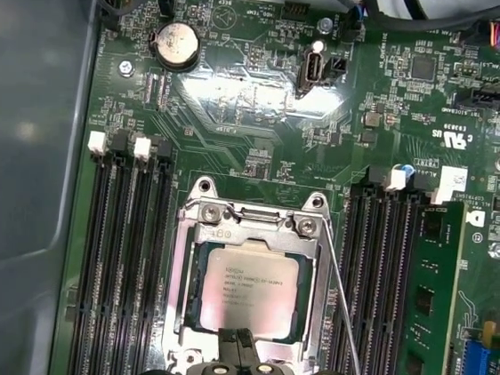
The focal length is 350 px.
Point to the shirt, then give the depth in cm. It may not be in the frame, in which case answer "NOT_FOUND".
NOT_FOUND

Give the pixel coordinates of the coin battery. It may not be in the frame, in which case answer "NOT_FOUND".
(175, 44)

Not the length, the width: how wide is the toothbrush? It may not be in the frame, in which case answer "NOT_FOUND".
NOT_FOUND

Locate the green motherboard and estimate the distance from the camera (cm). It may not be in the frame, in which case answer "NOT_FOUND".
(233, 112), 17.4 cm

